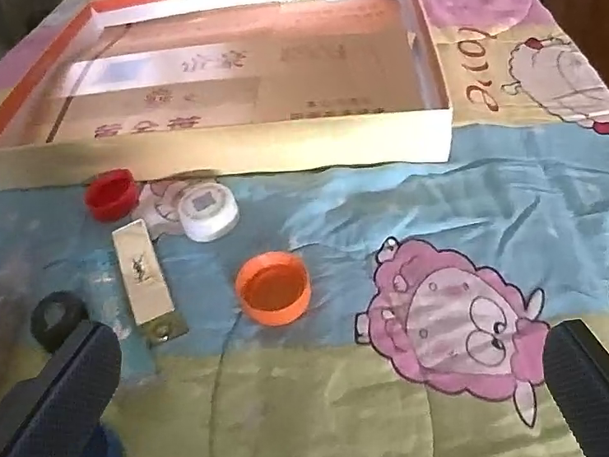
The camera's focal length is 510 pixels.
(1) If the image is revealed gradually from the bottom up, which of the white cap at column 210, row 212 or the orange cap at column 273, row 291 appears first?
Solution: the orange cap
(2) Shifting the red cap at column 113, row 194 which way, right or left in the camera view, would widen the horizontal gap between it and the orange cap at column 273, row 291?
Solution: left
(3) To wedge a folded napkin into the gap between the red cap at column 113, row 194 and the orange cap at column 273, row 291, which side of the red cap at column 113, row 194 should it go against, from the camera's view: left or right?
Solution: right
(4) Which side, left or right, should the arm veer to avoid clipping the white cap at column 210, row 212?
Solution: right
